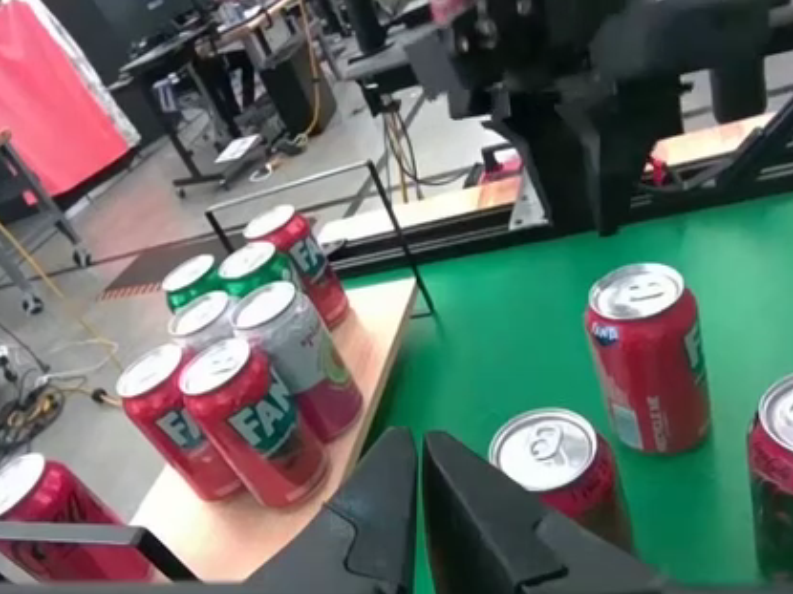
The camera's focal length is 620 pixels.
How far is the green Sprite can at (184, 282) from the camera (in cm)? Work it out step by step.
Physical size ≈ 5.2 cm
Endpoints: (164, 292), (215, 269)
Apparent size = √((215 - 164)² + (292 - 269)²) = 56 px
Depth = focal length · physical size / apparent size = 620 · 5.2 / 56 = 57.6 cm
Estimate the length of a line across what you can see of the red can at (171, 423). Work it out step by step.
Physical size ≈ 12.1 cm
Endpoints: (143, 357), (205, 499)
Apparent size = √((205 - 143)² + (499 - 357)²) = 155 px
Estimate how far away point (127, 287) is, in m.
3.572
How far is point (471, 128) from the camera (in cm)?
322.0
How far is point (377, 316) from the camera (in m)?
0.621
